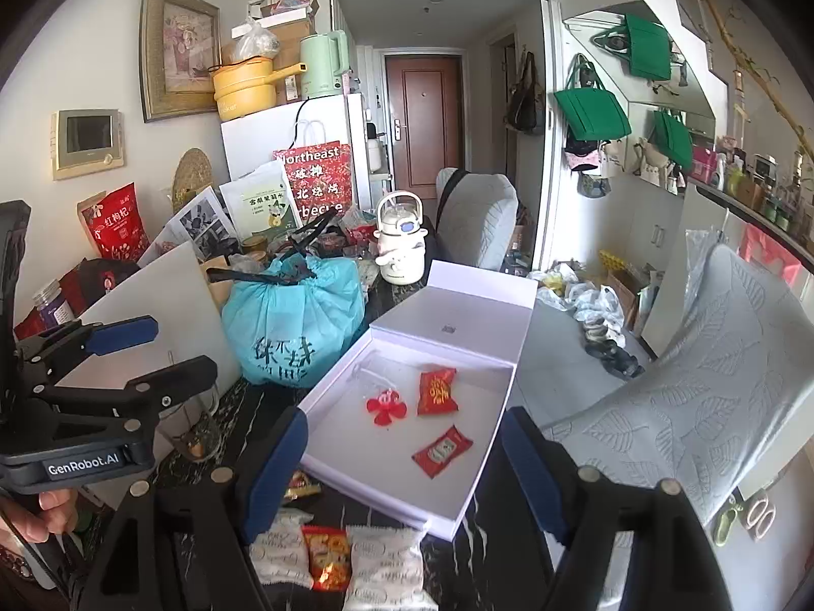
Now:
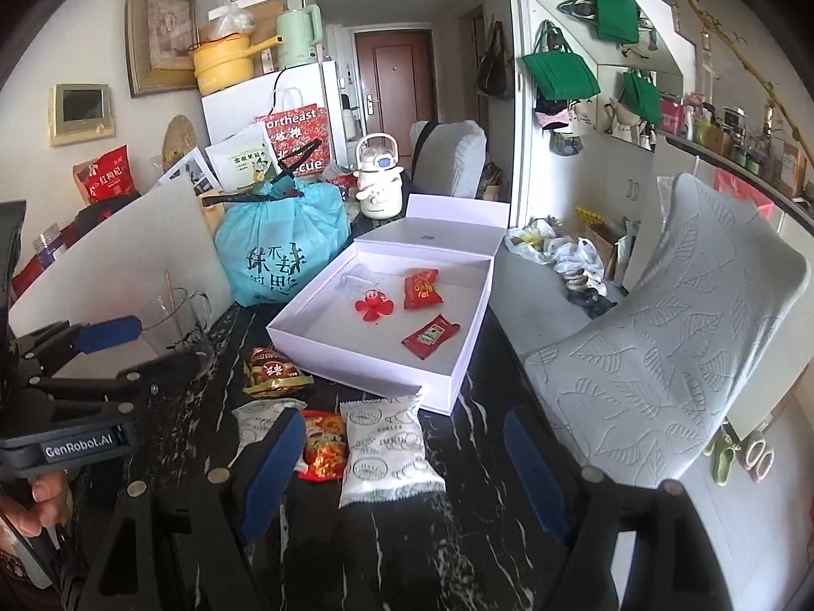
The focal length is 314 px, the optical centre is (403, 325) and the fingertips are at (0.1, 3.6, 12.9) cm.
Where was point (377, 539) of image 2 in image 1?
out of view
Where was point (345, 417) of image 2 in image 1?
[350, 540]
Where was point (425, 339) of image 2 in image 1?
[436, 457]
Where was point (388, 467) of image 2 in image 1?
[387, 596]
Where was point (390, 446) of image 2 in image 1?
[391, 580]
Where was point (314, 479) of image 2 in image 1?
[318, 589]
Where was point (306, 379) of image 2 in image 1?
[314, 488]
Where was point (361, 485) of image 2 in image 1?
[362, 605]
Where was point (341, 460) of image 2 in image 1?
[344, 578]
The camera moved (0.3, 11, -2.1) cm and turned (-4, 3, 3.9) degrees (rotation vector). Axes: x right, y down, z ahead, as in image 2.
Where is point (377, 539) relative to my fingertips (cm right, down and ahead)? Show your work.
In image 1: out of view, so can't triangulate
Depth ≈ 22.0 cm
Right of the camera ≈ -2.2 cm
Down from the camera ≈ 18.0 cm
Offset = (right, down, depth) − fingertips = (-2.2, 18.0, 22.0) − (0.1, 3.6, 12.9) = (-2.3, 14.4, 9.1) cm
Is that point where the fingertips would close? no
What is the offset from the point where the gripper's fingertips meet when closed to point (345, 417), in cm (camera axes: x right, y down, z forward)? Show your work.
In image 1: (350, 540)
Lens distortion: too large to triangulate
Depth ≈ 28.2 cm
Right of the camera ≈ -5.4 cm
Down from the camera ≈ 8.6 cm
Offset = (right, down, depth) − fingertips = (-5.4, 8.6, 28.2) − (0.1, 3.6, 12.9) = (-5.5, 5.0, 15.3) cm
Is that point where the fingertips would close? no
